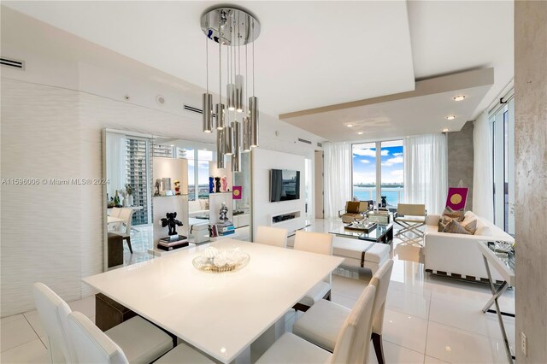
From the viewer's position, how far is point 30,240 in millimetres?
2646

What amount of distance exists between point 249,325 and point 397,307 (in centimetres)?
230

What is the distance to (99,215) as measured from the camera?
309 cm

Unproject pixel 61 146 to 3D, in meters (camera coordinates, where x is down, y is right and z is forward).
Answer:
(-0.41, -2.48, 2.81)

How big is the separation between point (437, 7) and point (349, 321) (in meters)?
2.51

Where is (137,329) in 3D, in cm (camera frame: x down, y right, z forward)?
(94, -87, 154)

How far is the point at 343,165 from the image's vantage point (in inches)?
333

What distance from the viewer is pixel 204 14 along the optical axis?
1.87m

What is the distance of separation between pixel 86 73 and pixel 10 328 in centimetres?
284

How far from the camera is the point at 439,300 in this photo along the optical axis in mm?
2844

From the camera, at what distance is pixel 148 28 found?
6.79 feet

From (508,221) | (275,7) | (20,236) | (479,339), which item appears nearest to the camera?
(275,7)

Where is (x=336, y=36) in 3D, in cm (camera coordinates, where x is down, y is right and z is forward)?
(-133, 57, 220)

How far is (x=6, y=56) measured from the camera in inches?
97.2

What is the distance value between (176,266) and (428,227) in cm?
552

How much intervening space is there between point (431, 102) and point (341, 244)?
8.74 feet

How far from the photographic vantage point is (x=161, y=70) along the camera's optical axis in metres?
2.87

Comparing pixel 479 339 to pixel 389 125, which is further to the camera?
pixel 389 125

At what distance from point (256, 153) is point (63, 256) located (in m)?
3.59

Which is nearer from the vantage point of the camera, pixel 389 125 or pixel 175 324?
pixel 175 324

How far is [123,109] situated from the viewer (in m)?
3.27

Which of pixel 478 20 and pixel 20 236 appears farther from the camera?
pixel 20 236

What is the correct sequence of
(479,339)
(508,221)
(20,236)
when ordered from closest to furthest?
1. (479,339)
2. (20,236)
3. (508,221)
